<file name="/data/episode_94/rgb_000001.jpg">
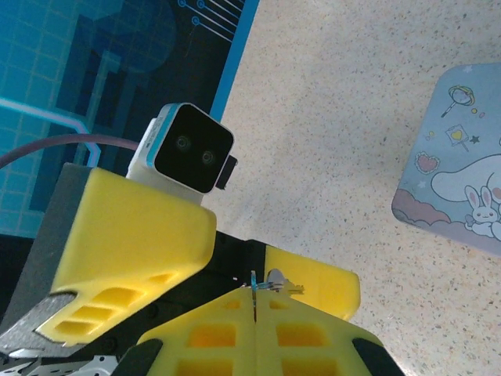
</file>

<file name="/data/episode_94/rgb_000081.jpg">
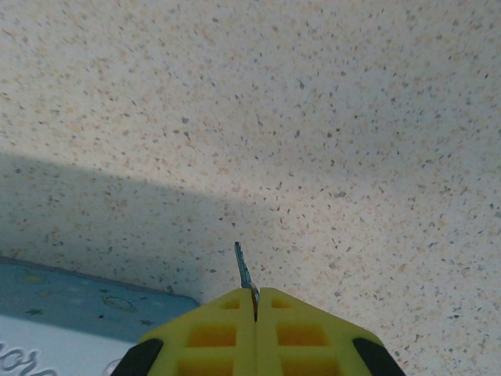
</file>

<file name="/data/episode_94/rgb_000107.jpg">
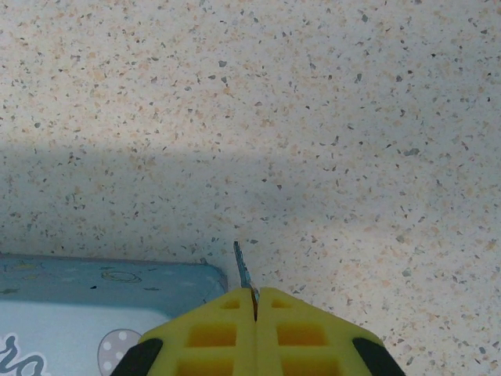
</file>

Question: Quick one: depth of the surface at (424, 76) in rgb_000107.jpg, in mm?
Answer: About 155 millimetres.

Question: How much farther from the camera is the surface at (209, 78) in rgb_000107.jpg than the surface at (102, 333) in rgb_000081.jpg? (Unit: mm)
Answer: 51 millimetres.

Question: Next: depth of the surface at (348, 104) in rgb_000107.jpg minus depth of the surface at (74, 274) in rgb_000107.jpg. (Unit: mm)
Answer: About 41 millimetres.

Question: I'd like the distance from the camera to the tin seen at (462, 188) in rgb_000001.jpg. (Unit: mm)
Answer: About 216 millimetres.

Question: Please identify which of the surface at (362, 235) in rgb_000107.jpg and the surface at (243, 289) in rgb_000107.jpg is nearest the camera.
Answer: The surface at (243, 289) in rgb_000107.jpg.

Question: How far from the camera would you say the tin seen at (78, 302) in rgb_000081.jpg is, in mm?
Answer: About 138 millimetres.

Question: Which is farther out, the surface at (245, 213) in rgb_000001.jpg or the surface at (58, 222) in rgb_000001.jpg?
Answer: The surface at (245, 213) in rgb_000001.jpg.

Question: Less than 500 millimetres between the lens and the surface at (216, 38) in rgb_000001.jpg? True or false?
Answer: False.

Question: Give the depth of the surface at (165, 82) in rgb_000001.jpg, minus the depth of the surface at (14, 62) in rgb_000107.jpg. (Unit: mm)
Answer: 490 millimetres.

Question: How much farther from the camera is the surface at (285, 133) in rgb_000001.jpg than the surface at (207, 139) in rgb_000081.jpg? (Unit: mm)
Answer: 297 millimetres.

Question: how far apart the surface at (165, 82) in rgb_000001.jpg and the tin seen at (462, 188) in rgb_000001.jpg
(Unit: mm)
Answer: About 607 millimetres.

